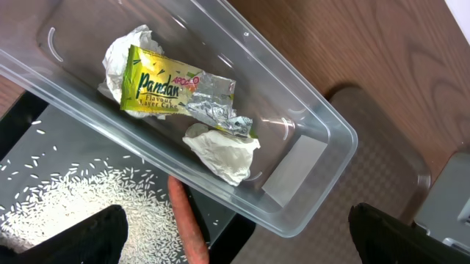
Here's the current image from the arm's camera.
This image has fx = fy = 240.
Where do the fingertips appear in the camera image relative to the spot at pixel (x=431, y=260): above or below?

above

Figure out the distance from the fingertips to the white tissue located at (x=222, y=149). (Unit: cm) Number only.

16.8

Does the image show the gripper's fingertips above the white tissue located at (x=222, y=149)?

no

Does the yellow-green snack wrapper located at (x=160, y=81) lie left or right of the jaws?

left

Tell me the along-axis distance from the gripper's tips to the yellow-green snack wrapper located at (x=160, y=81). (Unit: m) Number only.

0.151

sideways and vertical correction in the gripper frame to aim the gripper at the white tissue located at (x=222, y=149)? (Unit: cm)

left by 1.5, down by 6.0

